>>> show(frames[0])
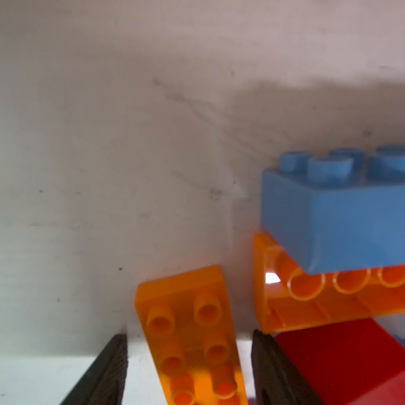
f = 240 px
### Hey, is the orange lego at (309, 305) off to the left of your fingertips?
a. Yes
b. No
b

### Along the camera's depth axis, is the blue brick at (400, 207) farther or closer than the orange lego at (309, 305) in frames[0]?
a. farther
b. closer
b

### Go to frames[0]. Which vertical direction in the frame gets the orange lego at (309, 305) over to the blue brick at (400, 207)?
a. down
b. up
b

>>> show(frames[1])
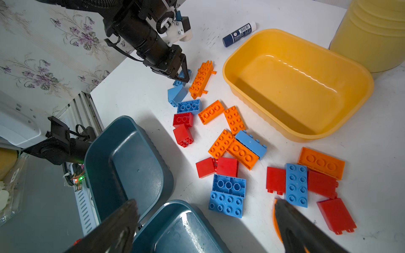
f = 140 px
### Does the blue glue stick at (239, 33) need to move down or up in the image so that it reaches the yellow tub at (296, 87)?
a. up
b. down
b

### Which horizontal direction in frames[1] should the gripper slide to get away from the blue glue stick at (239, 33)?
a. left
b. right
a

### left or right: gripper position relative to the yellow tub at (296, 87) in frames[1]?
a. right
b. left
b

